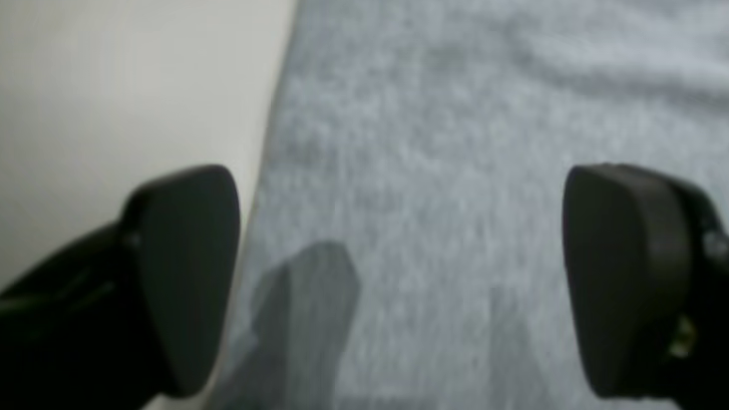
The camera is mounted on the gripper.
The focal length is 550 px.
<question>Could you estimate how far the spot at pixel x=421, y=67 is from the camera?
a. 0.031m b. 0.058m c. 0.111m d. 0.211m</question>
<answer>d</answer>
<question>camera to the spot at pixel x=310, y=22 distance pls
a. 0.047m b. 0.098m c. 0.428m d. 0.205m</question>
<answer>d</answer>
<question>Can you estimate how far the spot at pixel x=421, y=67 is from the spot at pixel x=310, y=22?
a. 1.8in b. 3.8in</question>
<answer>a</answer>
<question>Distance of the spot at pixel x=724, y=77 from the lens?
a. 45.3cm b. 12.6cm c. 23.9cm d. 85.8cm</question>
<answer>c</answer>
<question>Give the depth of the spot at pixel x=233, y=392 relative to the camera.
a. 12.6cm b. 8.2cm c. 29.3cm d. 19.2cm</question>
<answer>d</answer>
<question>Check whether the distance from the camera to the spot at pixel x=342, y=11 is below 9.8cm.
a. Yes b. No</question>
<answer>b</answer>
